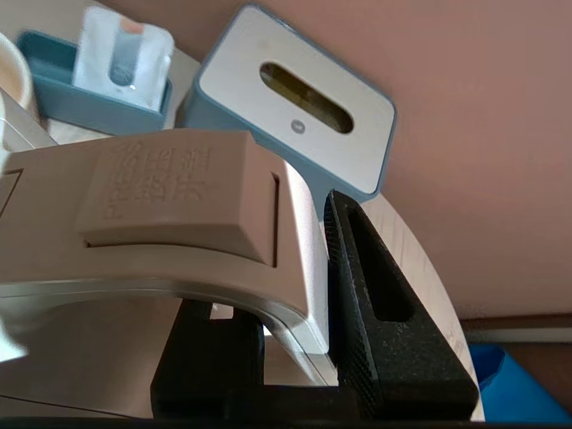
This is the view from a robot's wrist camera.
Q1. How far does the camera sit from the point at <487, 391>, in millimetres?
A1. Estimated at 627 millimetres.

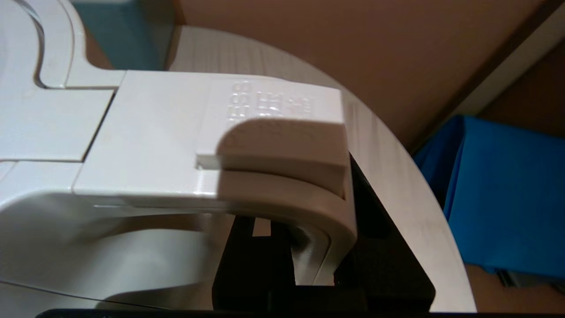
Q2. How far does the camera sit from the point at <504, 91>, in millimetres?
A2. Estimated at 486 millimetres.

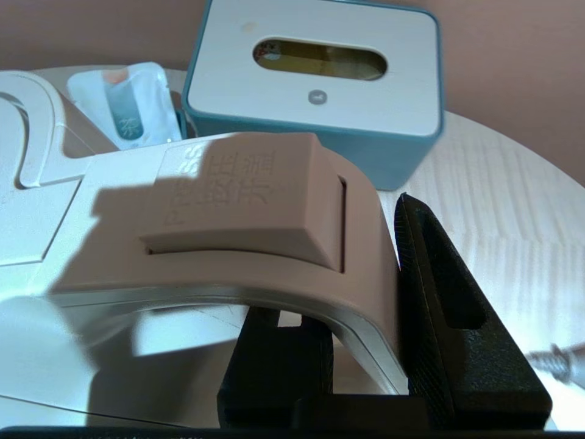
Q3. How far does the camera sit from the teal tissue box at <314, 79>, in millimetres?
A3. Estimated at 256 millimetres.

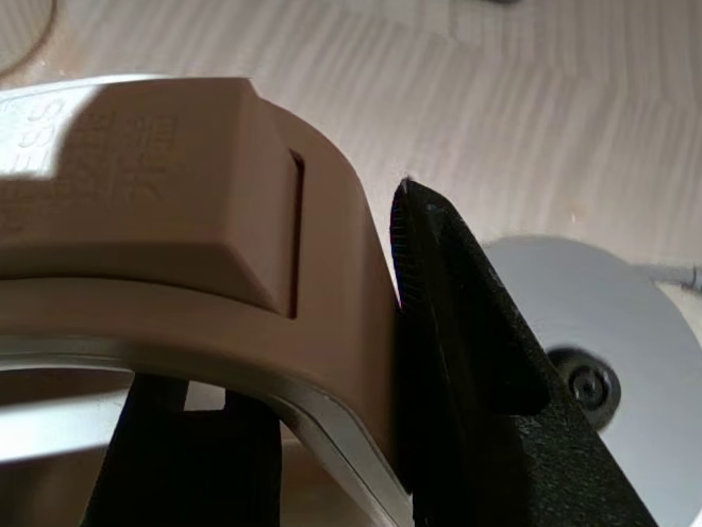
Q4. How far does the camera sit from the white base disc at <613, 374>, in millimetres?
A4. Estimated at 300 millimetres.

